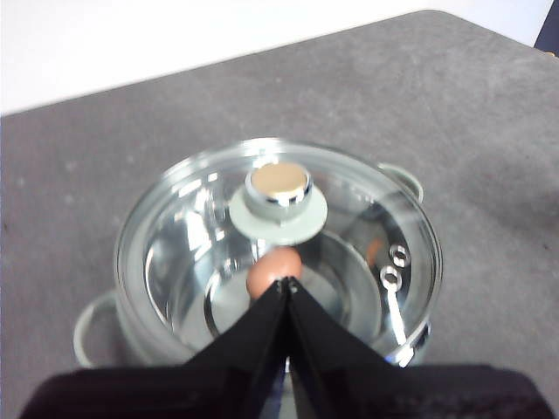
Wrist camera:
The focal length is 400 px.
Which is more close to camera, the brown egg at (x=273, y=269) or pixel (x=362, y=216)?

The brown egg at (x=273, y=269).

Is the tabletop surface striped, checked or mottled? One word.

Mottled

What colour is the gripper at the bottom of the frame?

Black

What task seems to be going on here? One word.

Cooking

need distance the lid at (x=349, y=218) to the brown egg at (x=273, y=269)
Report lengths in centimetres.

11.7 cm.

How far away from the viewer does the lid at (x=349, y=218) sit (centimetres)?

37.9 cm.

